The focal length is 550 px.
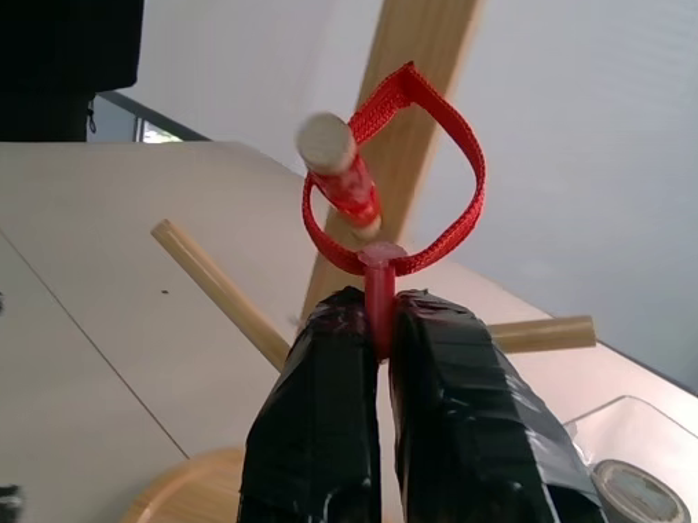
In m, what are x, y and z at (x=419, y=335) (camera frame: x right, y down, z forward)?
(0.010, 0.010, 0.076)

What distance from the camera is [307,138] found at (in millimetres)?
86

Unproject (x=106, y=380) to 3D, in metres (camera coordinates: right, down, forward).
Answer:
(-0.140, 0.069, 0.305)

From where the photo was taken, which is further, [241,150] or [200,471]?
[241,150]

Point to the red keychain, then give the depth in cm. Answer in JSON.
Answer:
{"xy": [398, 196], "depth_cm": 12.9}

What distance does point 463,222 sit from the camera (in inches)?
4.42

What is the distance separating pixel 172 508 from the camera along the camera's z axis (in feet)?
0.745

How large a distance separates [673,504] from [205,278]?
308 mm

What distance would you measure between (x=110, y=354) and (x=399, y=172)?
0.866 feet

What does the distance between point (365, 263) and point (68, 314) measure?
1.048ft

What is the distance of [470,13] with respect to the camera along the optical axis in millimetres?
115

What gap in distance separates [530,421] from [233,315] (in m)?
0.104

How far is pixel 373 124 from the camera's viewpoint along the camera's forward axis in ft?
0.337

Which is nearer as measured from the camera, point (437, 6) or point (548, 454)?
point (548, 454)

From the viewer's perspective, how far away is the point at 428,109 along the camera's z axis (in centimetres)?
10.5

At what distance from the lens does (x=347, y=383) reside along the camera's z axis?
6.7cm

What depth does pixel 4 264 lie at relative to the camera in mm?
381

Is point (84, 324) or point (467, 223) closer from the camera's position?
point (467, 223)
